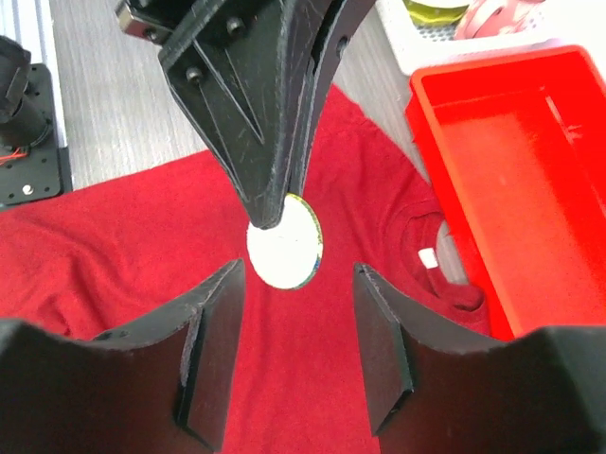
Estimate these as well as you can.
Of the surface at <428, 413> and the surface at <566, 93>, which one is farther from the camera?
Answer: The surface at <566, 93>
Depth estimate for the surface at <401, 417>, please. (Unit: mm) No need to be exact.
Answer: 77 mm
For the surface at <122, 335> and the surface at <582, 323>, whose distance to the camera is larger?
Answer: The surface at <582, 323>
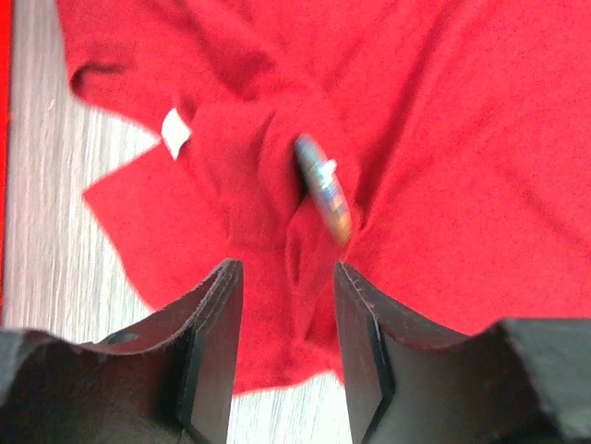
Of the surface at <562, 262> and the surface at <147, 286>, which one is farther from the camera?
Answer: The surface at <147, 286>
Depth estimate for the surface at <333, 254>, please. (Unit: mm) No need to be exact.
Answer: 224 mm
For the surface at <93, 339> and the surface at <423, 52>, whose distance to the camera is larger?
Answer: The surface at <93, 339>
